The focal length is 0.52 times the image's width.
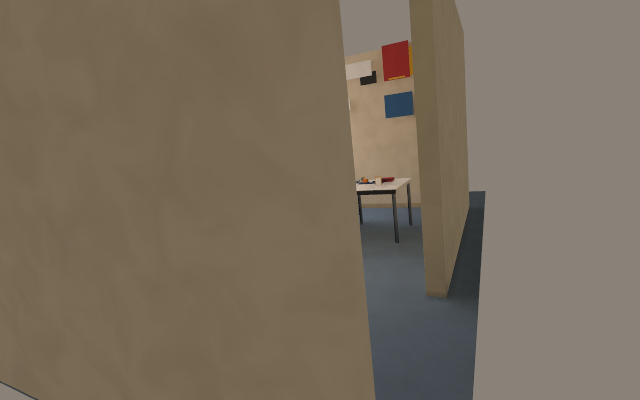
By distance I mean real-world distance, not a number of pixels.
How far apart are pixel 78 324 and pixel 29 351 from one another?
28.23 inches

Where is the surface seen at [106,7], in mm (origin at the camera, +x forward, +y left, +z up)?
(1204, 761, 686)

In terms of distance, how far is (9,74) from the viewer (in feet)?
5.156

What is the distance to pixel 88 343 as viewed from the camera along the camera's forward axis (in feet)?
5.753

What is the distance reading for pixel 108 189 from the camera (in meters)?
1.413

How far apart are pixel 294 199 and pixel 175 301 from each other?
0.742m

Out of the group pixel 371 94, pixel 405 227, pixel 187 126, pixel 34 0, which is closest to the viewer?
pixel 187 126

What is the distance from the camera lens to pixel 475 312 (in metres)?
2.654

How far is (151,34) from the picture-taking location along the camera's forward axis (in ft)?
3.725

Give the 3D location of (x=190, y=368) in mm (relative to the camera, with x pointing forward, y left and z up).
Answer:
(1411, 541, -704)

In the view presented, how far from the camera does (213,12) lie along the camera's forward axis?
1010 millimetres

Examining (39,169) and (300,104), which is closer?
(300,104)

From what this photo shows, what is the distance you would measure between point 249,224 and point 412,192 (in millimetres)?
5749

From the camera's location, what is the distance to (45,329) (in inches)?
76.54

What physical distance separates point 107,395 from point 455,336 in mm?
2159

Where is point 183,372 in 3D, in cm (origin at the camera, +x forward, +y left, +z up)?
(143.9, 58.2, -73.5)

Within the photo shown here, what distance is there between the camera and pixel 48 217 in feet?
5.499

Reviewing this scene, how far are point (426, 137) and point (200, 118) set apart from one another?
206.5cm

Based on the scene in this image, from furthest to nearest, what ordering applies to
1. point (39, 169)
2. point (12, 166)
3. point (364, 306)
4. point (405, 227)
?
point (405, 227), point (12, 166), point (39, 169), point (364, 306)

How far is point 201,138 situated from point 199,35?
317 millimetres

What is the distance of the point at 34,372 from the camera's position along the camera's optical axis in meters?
2.138

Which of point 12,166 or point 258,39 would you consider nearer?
point 258,39

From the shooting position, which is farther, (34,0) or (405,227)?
(405,227)
